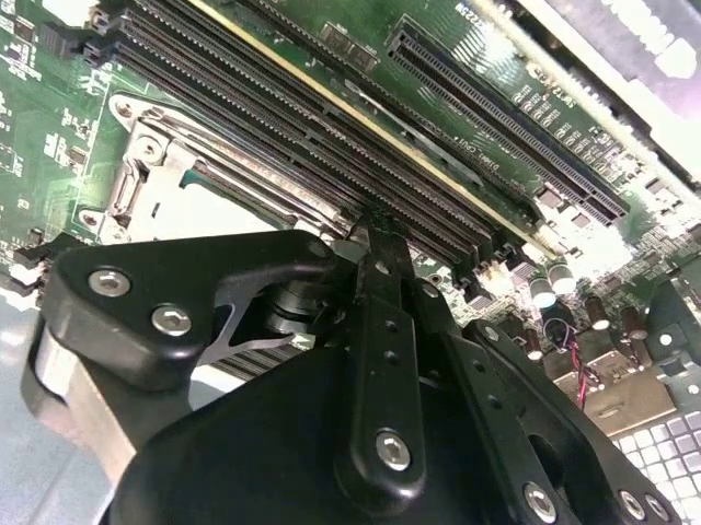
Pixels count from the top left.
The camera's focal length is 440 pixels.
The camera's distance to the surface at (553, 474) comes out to 0.09m.
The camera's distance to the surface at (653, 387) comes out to 0.16m.
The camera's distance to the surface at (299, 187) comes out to 0.15m.
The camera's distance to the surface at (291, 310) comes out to 0.11m.
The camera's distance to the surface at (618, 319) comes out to 0.17m.
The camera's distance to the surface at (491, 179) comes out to 0.14m.
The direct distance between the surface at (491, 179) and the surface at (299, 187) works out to 0.06m.
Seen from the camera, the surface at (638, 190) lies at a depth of 0.14m.
